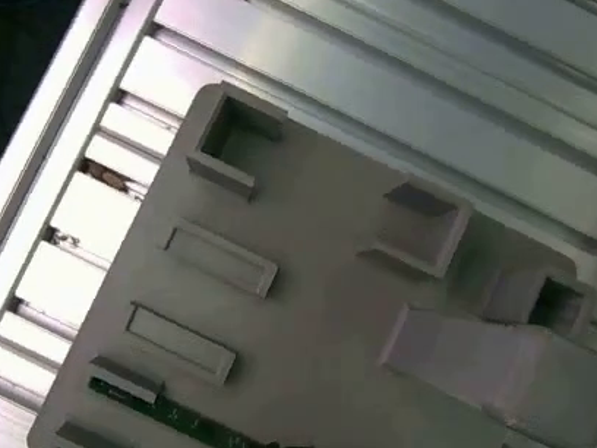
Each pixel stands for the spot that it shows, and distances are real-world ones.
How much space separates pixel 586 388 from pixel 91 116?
0.25m

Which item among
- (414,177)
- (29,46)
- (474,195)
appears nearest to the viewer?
(414,177)

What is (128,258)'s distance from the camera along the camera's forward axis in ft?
0.93

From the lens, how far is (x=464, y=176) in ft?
1.04

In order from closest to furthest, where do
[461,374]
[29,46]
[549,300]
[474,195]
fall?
[461,374], [549,300], [474,195], [29,46]

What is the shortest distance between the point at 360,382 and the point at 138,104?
0.602 feet

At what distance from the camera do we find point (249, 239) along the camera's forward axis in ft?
0.95

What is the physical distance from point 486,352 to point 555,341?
2.5cm

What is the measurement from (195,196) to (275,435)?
0.413 feet

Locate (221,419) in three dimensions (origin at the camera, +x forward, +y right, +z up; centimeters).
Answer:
(28.2, -3.8, -9.7)

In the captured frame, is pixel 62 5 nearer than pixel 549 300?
No

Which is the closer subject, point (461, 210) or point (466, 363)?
point (466, 363)

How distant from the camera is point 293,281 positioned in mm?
292

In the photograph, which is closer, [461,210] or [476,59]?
[461,210]

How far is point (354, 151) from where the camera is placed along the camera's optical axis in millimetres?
303

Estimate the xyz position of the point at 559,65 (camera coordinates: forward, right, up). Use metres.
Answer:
(0.329, 0.140, 0.085)

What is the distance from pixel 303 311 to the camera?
0.29 metres

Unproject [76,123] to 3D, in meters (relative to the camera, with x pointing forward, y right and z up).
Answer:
(0.293, -0.115, 0.052)

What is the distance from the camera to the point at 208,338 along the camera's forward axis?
280 mm

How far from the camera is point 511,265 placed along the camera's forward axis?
0.30m

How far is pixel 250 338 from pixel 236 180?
82mm

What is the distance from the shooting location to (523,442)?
0.31 meters

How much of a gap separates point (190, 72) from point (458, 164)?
14.9 centimetres
